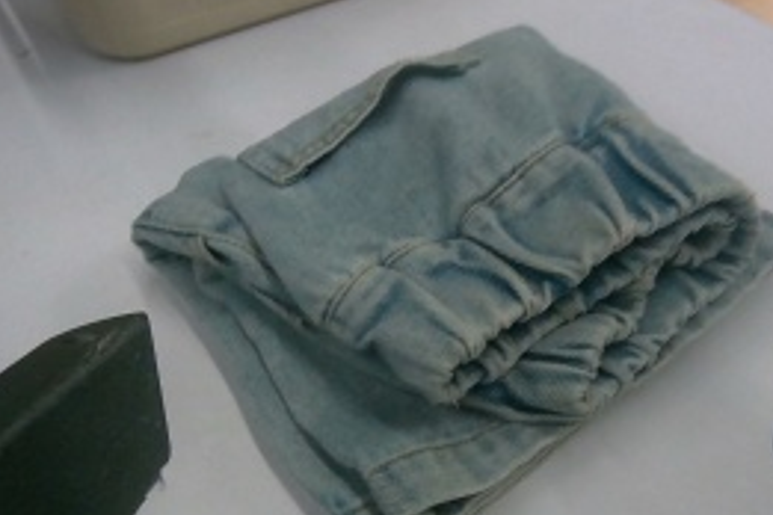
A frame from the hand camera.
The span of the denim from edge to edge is 17.0 cm.
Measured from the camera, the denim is 20.1 cm away.
